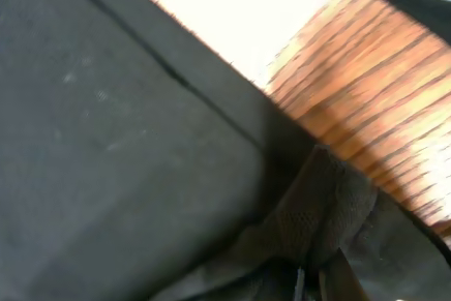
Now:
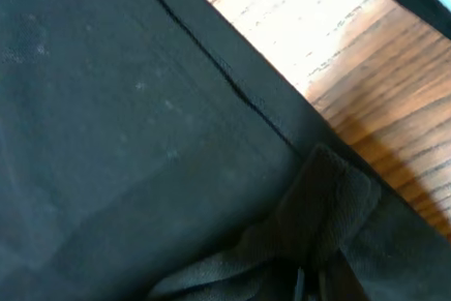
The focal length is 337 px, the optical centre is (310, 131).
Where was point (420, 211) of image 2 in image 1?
[374, 180]
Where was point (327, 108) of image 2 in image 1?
[268, 82]
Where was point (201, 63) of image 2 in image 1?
[129, 47]
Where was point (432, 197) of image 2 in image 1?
[385, 164]
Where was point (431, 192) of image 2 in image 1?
[383, 160]
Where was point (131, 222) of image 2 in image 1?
[80, 225]
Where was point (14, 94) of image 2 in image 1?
out of view
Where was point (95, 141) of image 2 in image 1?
[27, 142]
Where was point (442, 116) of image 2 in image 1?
[385, 80]
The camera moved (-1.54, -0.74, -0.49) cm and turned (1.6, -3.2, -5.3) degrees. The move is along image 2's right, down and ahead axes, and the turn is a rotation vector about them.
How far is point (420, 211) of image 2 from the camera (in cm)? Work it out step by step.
In image 1: (374, 180)
Lens distortion: small
Corrected for the turn = (374, 180) rotated by (-1.6, 3.2, 5.3) degrees = (389, 197)
Disparity in x = 389 - 420 = -31 px
Pixels from centre = 389 - 310 = 79 px
Depth = (focal length × move right - pixels from centre × move ahead) / disparity = (337 × (-1.54) - 79 × (-0.49)) / (-31) = (-518.98 - (-38.71)) / (-31) = -480.27 / (-31) = 15.5 cm
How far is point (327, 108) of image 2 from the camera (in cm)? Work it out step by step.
In image 1: (268, 82)
Lens distortion: small
Corrected for the turn = (268, 82) rotated by (-1.6, 3.2, 5.3) degrees = (291, 89)
Disparity in x = 291 - 327 = -36 px
Pixels from centre = 291 - 310 = -19 px
Depth = (focal length × move right - pixels from centre × move ahead) / disparity = (337 × (-1.54) - (-19) × (-0.49)) / (-36) = (-518.98 - 9.31) / (-36) = -528.29 / (-36) = 14.7 cm
